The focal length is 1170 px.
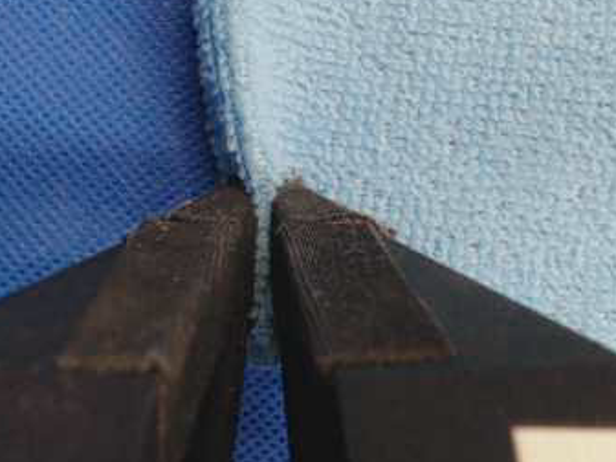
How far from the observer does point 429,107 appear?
16.3 centimetres

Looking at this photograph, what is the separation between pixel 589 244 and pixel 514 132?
0.02 metres

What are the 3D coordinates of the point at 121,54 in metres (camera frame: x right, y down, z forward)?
(-0.022, -0.021, 0.139)

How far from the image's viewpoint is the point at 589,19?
0.544 feet

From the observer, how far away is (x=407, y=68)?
163 millimetres

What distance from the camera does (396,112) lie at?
0.16 meters

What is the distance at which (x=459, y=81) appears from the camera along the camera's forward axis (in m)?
0.16

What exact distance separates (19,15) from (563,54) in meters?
0.08

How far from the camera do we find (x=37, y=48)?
0.450ft

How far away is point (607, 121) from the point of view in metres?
0.17

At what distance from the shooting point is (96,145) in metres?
0.14

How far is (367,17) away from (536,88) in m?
0.03

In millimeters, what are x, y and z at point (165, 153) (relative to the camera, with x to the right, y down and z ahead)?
(-19, -11, 159)

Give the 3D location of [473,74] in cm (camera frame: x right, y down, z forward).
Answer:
(2.3, -2.2, 16.4)

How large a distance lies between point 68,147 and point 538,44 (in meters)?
0.07

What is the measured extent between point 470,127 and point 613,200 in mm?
23

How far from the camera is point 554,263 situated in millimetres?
166
